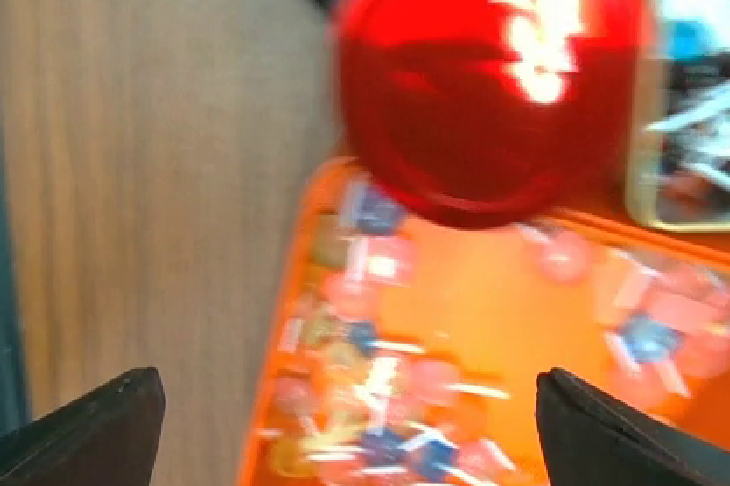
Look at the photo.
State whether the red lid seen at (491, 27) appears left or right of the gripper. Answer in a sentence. To reach the red lid seen at (491, 27), the hand has to go right.
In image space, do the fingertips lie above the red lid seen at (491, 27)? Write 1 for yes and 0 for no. 0.
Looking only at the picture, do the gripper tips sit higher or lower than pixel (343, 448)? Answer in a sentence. The gripper tips are higher in the picture.
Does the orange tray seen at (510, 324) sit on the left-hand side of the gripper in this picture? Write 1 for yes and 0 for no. 0
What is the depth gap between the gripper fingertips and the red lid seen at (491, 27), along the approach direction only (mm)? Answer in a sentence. Looking down the gripper's axis, the fingertips are behind the red lid seen at (491, 27) by 36 mm.
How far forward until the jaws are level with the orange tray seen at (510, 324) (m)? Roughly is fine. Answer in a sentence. Counting only the direction the gripper points, the orange tray seen at (510, 324) is ahead of the jaw tips by 0.10 m.
